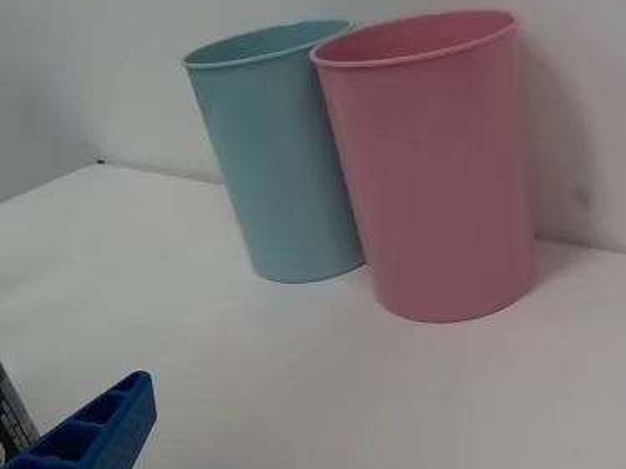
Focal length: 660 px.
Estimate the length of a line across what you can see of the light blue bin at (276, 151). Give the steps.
True size ~ 26.3 cm
Opposite edges: (265, 28), (279, 283)
Apparent size = sqrt((279 - 265)**2 + (283 - 28)**2) = 255 px
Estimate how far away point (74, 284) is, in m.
0.724
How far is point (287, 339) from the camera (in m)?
0.559
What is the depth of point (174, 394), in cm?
51.8
